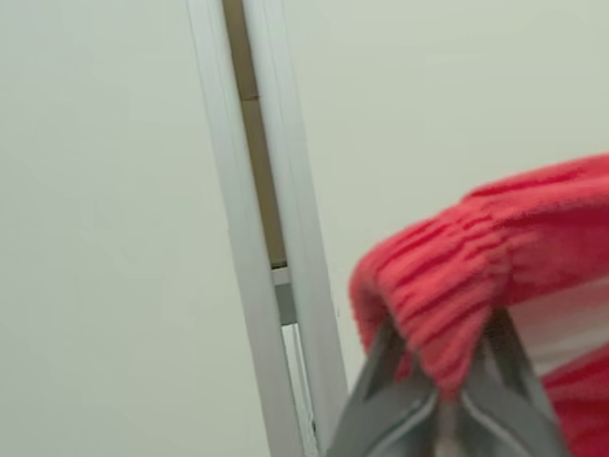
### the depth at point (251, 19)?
approx. 66.5 centimetres

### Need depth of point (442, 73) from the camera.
approx. 69.6 centimetres

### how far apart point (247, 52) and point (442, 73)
approx. 19.8 centimetres

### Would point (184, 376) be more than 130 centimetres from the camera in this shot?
no

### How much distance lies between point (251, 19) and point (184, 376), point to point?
approx. 34.1 centimetres

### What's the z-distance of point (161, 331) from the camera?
approx. 63.3 centimetres

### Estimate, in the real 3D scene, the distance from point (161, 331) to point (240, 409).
approx. 10.4 centimetres

